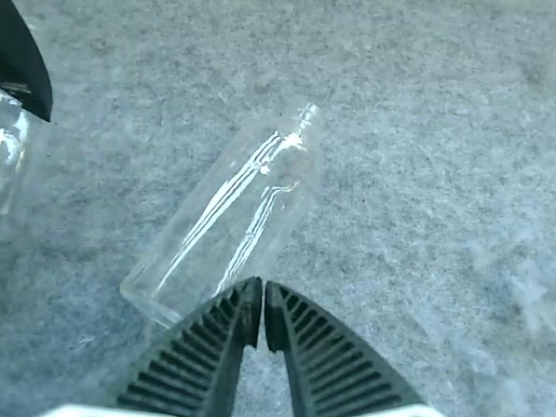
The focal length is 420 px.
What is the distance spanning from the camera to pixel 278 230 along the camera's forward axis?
19.0 cm

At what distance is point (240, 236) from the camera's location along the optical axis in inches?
7.33

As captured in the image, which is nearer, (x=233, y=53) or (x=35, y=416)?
(x=35, y=416)

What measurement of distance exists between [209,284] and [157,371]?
0.086 m

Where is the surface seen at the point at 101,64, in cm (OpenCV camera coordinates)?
(-9.5, -7.8, 23.3)

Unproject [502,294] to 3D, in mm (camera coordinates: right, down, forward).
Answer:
(97, 37, 179)

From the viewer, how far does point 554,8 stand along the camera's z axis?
10.94 inches

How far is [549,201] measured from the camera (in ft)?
0.666

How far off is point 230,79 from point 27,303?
0.145 m

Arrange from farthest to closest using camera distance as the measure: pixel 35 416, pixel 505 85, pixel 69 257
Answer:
pixel 505 85, pixel 69 257, pixel 35 416

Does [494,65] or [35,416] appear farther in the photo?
[494,65]

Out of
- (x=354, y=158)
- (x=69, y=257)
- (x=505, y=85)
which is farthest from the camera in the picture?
(x=505, y=85)

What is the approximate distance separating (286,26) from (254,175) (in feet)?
0.359

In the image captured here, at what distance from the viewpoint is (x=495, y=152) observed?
0.217 meters

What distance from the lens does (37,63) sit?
0.519 ft

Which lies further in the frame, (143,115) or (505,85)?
(505,85)

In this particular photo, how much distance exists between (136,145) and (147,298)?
78mm

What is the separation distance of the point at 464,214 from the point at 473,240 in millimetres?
14

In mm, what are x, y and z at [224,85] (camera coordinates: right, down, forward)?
(-29, -67, 230)

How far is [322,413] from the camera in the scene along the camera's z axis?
7.7 centimetres

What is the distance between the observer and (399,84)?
0.777 feet

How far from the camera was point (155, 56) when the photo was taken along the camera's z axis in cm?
23.8

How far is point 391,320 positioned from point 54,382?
0.131 metres
